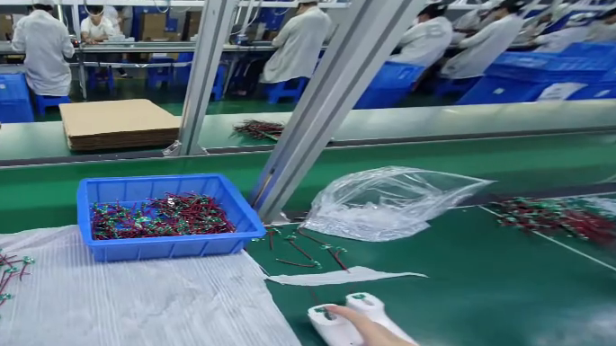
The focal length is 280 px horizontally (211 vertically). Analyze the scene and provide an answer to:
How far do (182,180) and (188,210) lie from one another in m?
0.069

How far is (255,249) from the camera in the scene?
0.456 meters

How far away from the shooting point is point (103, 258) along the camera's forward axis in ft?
1.016

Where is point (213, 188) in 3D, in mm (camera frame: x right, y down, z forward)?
(-131, 23, 506)

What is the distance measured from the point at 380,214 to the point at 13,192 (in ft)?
2.863

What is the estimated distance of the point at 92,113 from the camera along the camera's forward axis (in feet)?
2.323

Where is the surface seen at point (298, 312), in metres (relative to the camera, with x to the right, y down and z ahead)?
(0.006, 0.219, 0.372)

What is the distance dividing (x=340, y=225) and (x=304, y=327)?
0.260m

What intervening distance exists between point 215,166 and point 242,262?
431mm

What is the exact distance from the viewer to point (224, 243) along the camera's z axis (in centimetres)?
39.2

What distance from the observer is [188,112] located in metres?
0.664

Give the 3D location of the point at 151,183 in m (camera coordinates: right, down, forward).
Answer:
(-0.216, 0.007, 0.440)

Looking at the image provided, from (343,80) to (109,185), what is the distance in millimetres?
322

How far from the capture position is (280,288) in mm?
395

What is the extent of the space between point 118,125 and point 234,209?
0.510 metres

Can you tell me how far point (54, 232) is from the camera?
303 mm

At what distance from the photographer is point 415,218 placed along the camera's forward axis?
22.88 inches

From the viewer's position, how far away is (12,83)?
72.77 inches
